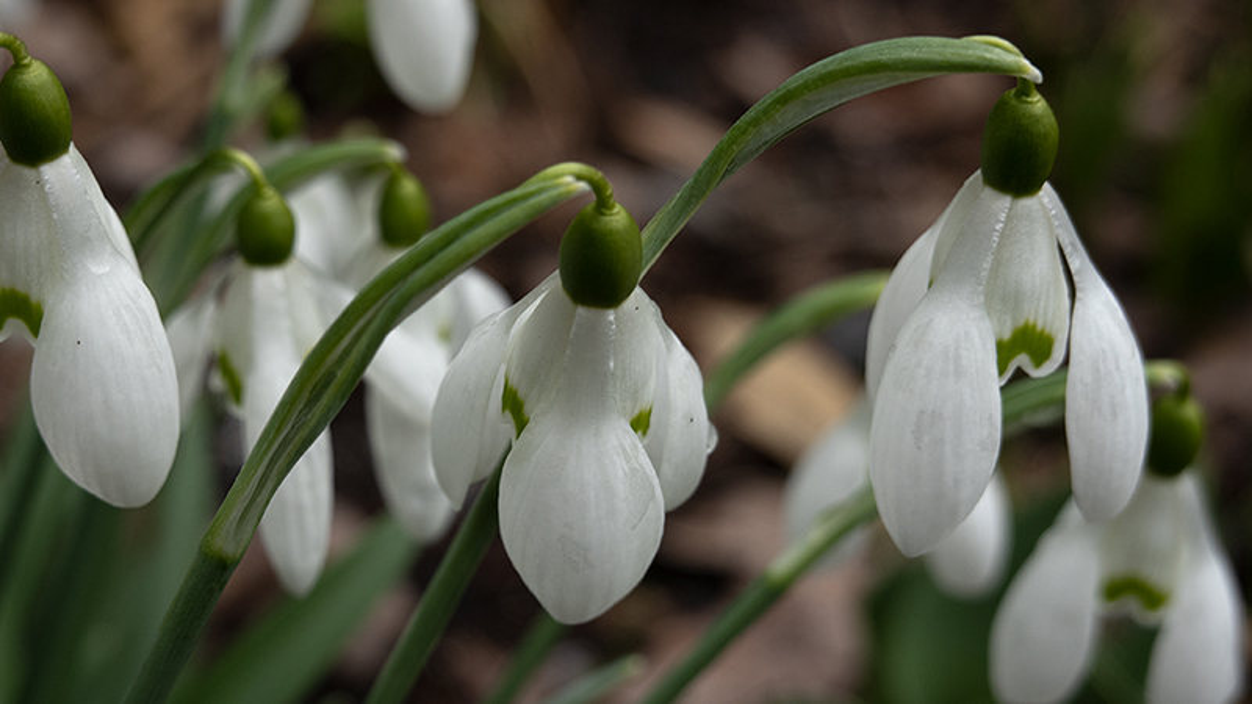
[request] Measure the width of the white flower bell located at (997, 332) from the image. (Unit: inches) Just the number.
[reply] 0.7
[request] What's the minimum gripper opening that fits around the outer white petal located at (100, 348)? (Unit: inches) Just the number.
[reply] 0.3
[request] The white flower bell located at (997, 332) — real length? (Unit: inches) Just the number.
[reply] 1.2
